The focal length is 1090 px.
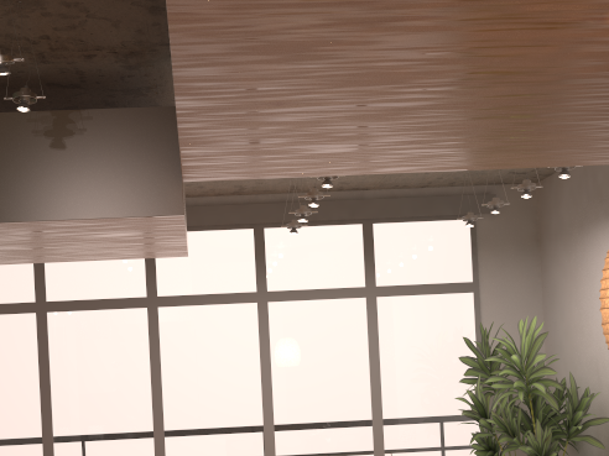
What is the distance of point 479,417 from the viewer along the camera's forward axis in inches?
369

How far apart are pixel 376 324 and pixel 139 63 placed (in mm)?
5036

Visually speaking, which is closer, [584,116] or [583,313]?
[584,116]

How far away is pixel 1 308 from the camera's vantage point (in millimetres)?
9898

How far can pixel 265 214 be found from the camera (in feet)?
33.5

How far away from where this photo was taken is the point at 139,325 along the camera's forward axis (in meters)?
10.0

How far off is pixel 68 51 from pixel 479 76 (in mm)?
2335

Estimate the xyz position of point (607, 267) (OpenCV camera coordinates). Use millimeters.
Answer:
(882, 119, 3239)

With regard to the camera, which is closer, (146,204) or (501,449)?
(146,204)

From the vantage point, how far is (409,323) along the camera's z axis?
10.3 metres

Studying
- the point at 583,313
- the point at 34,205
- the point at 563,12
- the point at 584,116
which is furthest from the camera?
the point at 583,313

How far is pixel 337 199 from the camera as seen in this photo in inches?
407

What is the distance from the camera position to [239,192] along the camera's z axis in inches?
396

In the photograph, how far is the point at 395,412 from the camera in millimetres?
10132

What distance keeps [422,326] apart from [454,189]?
1330 mm

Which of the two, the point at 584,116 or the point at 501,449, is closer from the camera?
the point at 584,116

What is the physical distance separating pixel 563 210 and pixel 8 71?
21.8ft

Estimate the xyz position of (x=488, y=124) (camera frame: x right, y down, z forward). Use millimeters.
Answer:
(781, -434, 4780)

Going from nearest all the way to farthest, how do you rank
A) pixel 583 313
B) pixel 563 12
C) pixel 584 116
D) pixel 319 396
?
1. pixel 563 12
2. pixel 584 116
3. pixel 583 313
4. pixel 319 396

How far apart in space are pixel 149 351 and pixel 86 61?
4785 mm

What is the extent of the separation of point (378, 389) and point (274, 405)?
985 millimetres

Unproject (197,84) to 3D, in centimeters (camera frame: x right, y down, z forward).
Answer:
(-37, -49, 384)

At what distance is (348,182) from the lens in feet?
32.3
